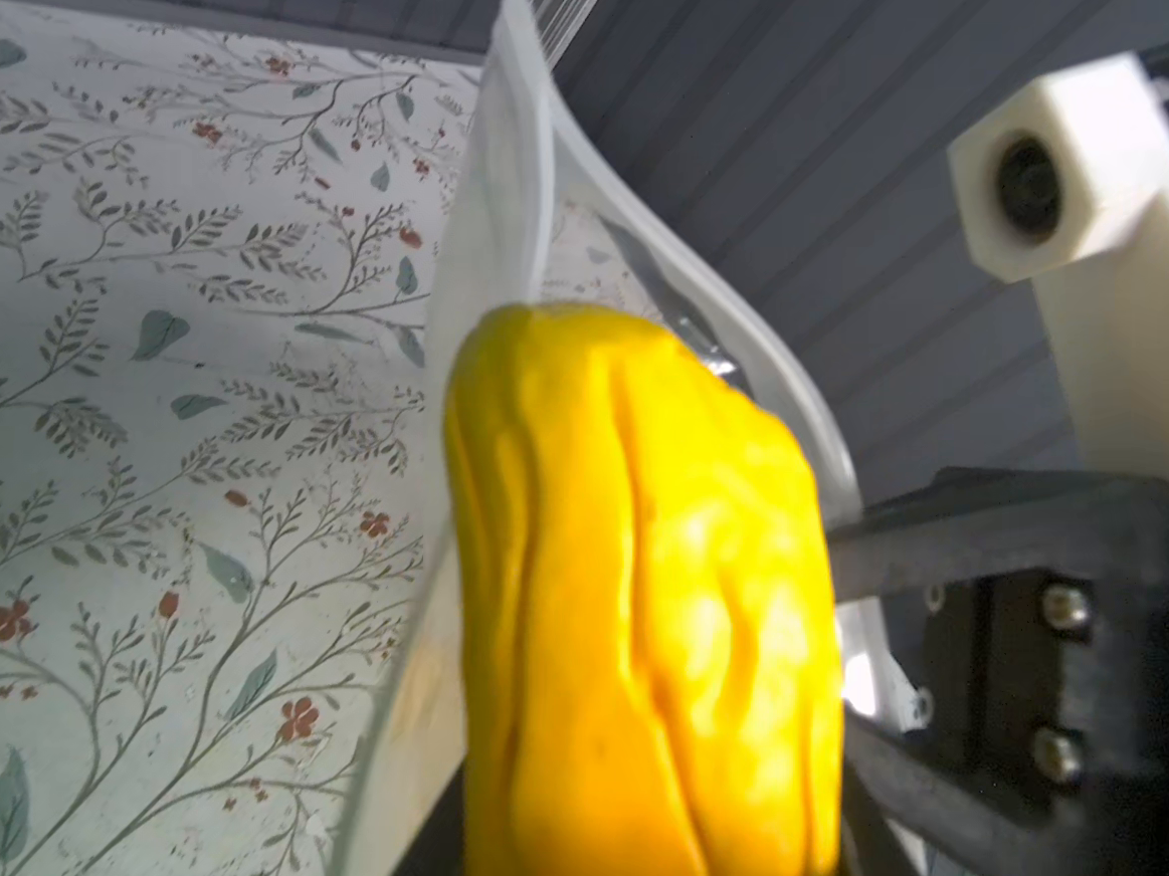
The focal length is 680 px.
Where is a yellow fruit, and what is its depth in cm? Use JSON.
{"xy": [651, 666], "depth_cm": 6.1}
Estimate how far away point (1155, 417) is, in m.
0.131
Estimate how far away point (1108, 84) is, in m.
0.117
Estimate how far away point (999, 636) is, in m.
0.116
